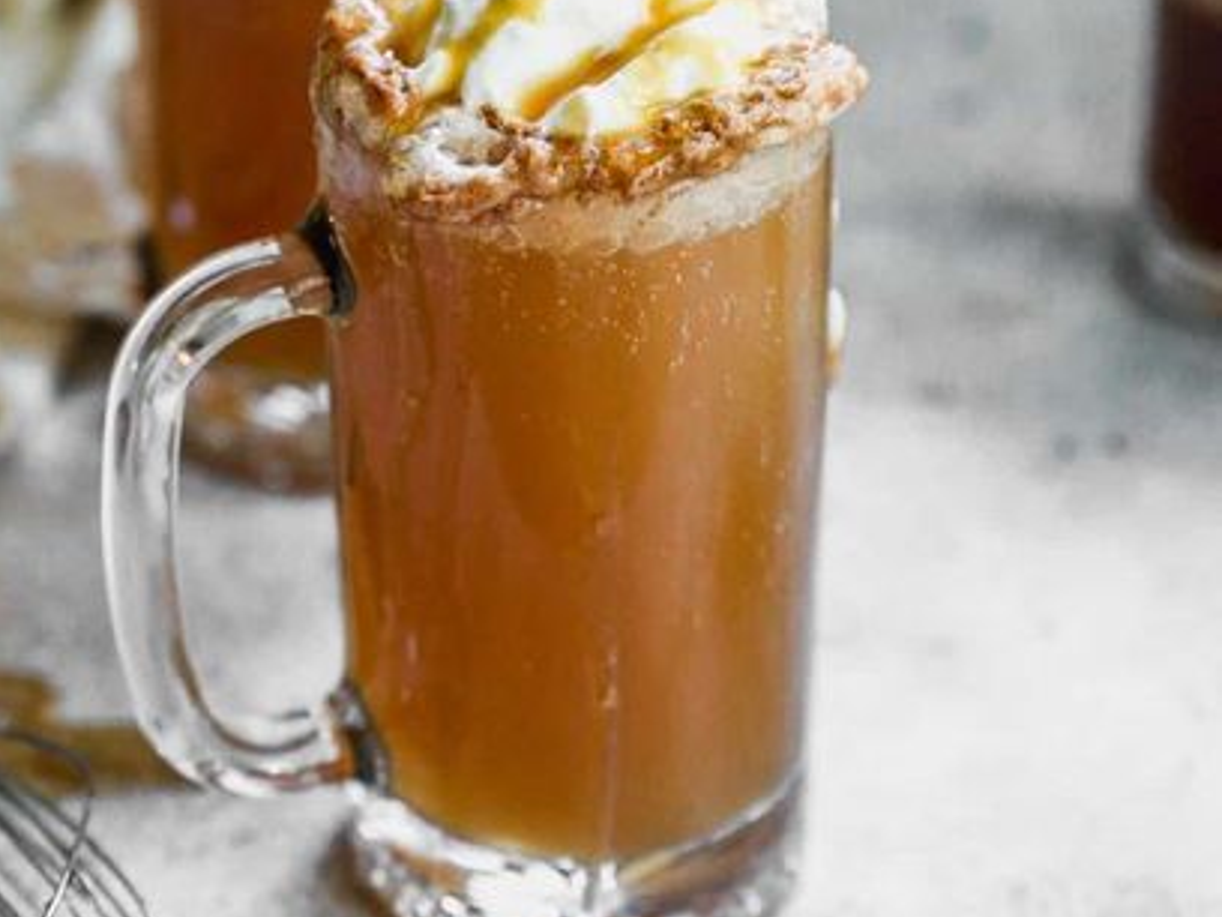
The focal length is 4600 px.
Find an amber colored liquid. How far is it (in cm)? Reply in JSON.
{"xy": [579, 519], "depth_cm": 70.1}
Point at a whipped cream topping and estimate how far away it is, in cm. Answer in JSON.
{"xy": [594, 19], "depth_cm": 68.7}
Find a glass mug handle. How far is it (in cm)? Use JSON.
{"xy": [151, 513], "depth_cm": 72.7}
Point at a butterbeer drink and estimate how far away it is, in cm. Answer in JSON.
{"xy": [576, 418], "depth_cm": 69.3}
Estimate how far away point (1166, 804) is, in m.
0.78
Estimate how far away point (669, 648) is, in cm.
71.6
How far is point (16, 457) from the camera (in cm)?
89.6
